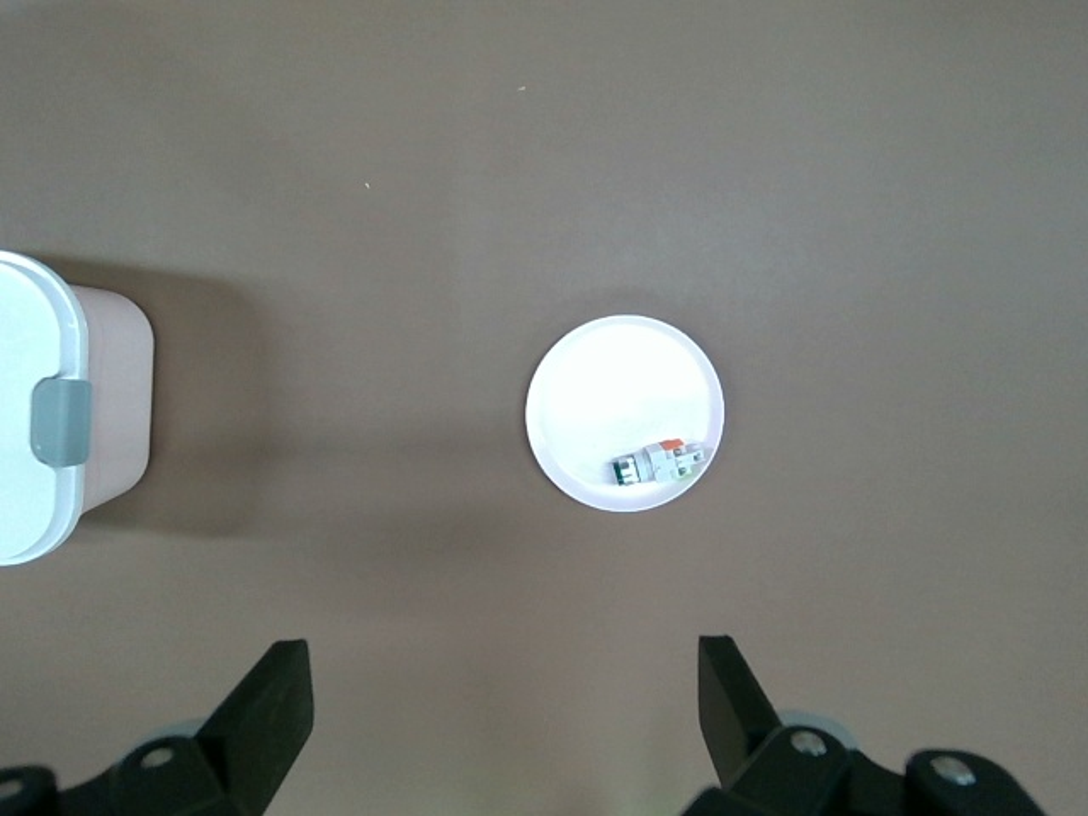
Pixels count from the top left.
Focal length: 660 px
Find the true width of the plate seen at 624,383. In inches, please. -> 7.3
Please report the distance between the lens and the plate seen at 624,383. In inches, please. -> 24.5
